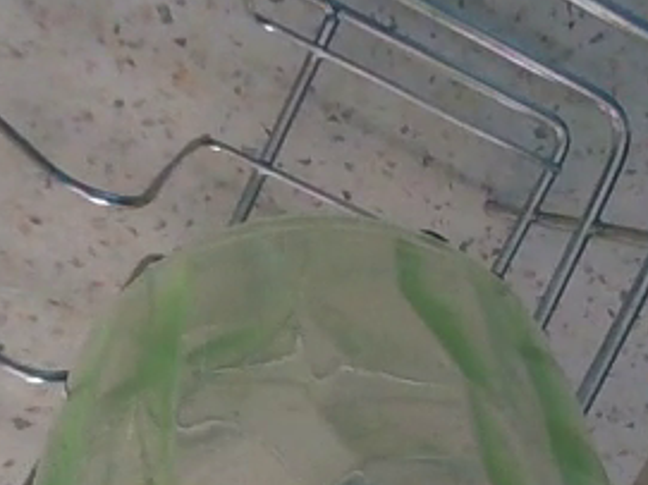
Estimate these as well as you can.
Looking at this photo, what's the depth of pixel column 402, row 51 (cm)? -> 25.2
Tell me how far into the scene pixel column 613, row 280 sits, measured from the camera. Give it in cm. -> 26.1
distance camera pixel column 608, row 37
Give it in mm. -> 257
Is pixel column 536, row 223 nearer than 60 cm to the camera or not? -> Yes
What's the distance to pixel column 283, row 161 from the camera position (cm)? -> 25.1
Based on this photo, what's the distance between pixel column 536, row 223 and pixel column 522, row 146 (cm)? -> 2.1
